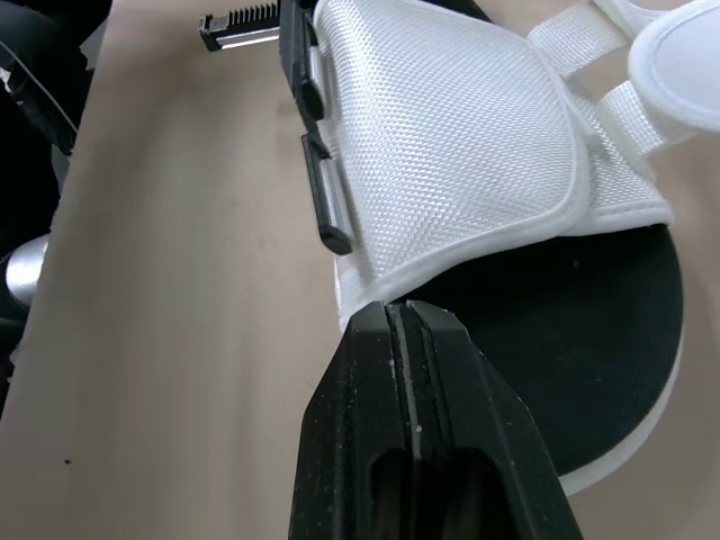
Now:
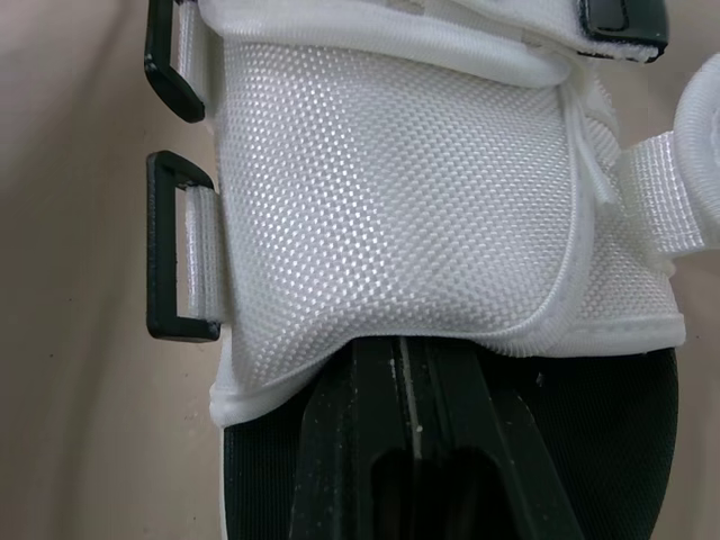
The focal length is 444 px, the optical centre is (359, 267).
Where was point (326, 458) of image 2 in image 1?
on the gripper
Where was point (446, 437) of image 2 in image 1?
on the gripper
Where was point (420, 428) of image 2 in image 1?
on the gripper
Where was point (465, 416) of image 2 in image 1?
on the gripper
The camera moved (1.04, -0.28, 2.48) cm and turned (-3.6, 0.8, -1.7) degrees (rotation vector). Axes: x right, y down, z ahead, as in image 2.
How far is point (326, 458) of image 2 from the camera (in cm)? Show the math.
Same point in image 1: it moves with the camera, so can't triangulate
Depth by eye ≈ 5.7 cm
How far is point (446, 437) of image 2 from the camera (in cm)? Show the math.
Same point in image 1: it moves with the camera, so can't triangulate
Depth by eye ≈ 5.7 cm
